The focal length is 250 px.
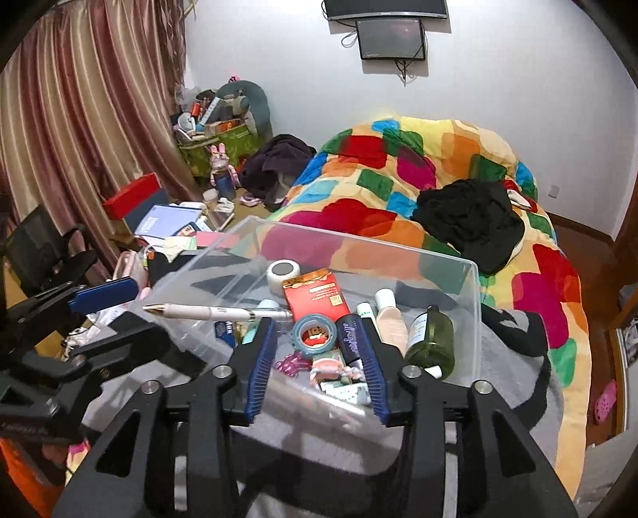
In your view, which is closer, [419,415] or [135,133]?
[419,415]

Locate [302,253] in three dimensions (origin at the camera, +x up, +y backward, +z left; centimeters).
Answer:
(1.3, -28.0, 1.3)

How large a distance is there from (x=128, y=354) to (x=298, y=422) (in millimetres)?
140

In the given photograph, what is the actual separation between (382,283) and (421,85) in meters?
1.53

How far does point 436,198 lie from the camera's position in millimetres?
591

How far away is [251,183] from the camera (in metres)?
0.98

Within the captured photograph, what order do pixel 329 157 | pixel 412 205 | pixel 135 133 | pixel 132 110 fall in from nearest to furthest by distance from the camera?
pixel 412 205 → pixel 329 157 → pixel 132 110 → pixel 135 133

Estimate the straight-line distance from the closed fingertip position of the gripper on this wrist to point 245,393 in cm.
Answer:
6.5

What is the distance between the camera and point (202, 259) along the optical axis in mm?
230

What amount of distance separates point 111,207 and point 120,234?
0.18 metres

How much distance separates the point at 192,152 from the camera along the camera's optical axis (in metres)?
1.56

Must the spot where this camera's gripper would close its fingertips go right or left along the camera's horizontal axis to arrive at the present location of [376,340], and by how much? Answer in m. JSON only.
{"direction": "right", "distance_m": 0.025}

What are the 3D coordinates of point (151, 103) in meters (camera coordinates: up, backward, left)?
(1.196, -1.228, 1.195)

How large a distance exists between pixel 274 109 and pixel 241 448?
1.96 meters

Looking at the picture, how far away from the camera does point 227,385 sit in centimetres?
7.0

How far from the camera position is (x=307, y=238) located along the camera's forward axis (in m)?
0.26

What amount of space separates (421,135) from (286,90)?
1.25 meters

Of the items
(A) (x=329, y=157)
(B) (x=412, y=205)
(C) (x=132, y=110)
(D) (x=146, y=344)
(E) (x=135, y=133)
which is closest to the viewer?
(D) (x=146, y=344)

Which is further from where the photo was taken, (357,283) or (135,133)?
(135,133)

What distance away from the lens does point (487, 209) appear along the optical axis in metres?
0.52

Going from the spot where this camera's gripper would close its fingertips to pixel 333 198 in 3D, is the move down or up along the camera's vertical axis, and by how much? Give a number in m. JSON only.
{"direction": "up", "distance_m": 0.200}

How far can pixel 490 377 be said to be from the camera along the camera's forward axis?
166mm

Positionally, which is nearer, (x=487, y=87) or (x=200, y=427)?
(x=200, y=427)

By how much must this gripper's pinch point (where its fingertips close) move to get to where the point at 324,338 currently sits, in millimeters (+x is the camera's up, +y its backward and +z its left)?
(-31, -88, -9)

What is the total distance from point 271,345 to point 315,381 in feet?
0.27

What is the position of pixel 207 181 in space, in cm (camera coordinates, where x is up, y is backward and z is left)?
(65.8, -174.6, 83.3)

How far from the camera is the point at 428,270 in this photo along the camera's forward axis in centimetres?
21.7
